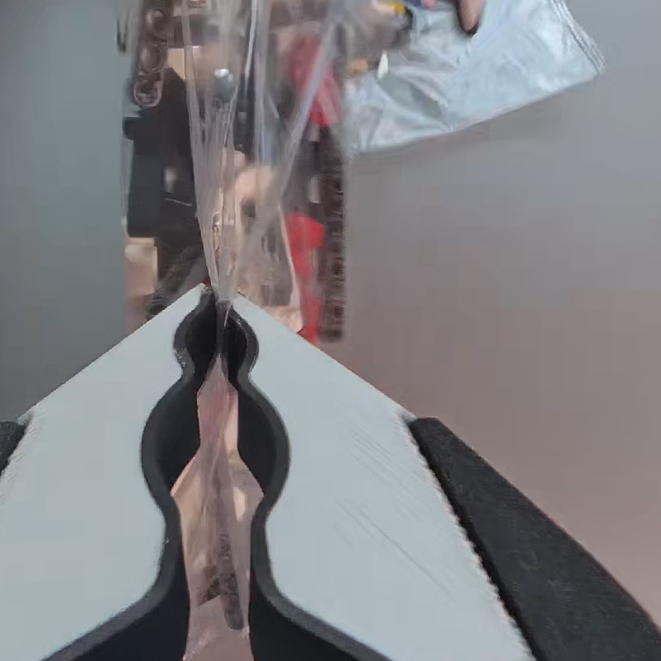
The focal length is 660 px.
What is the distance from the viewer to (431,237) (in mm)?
312

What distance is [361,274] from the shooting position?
11.98 inches

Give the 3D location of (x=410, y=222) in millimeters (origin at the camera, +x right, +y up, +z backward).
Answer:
(31, 48, -314)

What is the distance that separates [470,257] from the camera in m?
0.310

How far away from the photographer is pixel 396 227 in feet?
1.027

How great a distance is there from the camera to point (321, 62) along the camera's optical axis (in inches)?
6.42

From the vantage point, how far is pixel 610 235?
0.318 m

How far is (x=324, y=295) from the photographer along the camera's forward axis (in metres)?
0.193

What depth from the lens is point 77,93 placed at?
32.5 centimetres

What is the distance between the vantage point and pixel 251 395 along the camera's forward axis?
10.1cm
